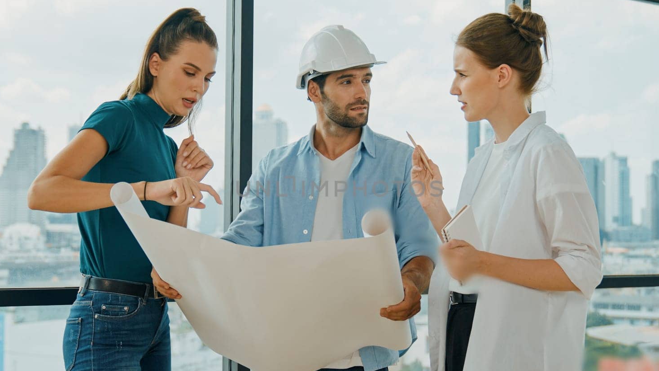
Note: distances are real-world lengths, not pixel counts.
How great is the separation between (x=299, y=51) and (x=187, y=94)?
73cm

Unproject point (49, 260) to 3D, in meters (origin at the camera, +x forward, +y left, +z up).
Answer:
(1.75, 0.87, -0.23)

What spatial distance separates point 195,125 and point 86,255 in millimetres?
778

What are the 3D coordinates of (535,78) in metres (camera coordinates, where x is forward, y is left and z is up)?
(1.39, -0.51, 0.27)

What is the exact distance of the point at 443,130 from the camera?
2343 mm

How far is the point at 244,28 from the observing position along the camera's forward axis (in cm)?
199

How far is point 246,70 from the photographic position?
1.99m

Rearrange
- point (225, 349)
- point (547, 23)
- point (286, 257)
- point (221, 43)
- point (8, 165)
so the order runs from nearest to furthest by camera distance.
1. point (286, 257)
2. point (225, 349)
3. point (8, 165)
4. point (221, 43)
5. point (547, 23)

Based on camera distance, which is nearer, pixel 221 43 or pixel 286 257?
pixel 286 257

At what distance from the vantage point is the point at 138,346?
1321 mm

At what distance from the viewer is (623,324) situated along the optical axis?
266 centimetres

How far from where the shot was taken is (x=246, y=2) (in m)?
1.99

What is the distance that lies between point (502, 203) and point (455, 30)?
4.36 feet

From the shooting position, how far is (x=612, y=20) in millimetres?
2669

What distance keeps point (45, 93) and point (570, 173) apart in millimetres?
1553

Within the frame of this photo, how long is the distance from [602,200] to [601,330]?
0.62m

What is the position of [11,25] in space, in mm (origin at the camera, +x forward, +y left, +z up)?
(1752, 981, 494)

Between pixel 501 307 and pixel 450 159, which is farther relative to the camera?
pixel 450 159

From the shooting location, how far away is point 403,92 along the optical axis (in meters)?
2.27

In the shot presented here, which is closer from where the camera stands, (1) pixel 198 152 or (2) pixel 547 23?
(1) pixel 198 152

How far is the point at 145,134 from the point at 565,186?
99cm

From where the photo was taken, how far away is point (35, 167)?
5.77ft

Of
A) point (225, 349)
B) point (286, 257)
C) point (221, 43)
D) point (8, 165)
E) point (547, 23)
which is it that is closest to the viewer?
point (286, 257)
